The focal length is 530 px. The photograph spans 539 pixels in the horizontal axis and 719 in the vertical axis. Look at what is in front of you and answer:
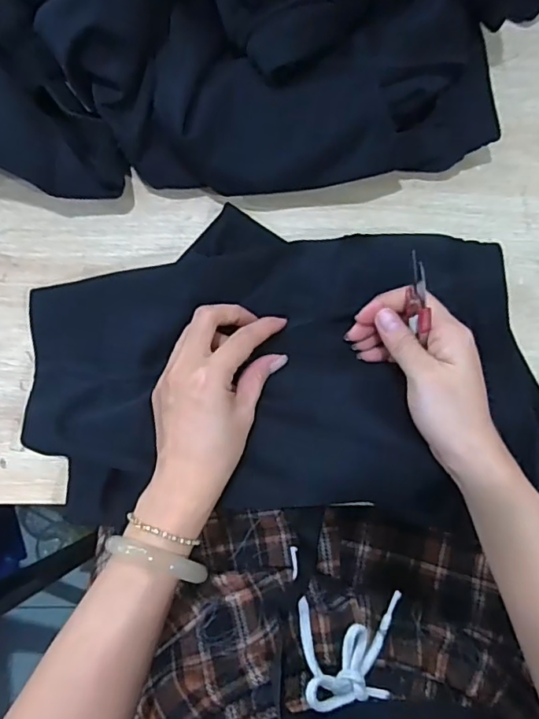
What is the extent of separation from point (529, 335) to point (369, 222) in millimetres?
160

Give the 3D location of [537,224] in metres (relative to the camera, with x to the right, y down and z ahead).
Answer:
(0.223, -0.111, 0.433)

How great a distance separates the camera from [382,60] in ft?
1.220

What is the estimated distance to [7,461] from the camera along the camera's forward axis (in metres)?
0.417

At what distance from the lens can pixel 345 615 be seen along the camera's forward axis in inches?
14.37

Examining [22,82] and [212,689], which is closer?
[212,689]

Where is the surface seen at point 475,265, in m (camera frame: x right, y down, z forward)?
(0.153, -0.069, 0.387)

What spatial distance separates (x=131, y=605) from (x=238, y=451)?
0.117 metres

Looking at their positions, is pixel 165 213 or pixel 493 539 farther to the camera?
pixel 165 213

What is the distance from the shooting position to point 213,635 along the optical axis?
1.292 ft

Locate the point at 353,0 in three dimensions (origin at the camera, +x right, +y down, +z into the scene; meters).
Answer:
(0.056, -0.235, 0.362)

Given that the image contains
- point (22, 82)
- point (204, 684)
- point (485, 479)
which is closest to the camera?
point (485, 479)

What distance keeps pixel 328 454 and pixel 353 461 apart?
0.020 metres

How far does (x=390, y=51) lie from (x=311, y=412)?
0.840ft

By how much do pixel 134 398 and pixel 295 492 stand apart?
0.142 m

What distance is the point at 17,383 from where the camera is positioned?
16.57 inches

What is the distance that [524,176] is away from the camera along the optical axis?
0.437 metres

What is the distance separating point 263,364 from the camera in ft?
1.304

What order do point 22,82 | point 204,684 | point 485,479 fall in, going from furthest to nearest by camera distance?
point 22,82
point 204,684
point 485,479

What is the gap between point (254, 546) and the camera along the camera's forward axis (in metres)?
0.443

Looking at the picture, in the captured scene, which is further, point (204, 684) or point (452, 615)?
point (452, 615)

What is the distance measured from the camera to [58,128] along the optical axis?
0.401 m

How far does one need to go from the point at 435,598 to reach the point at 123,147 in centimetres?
42.8
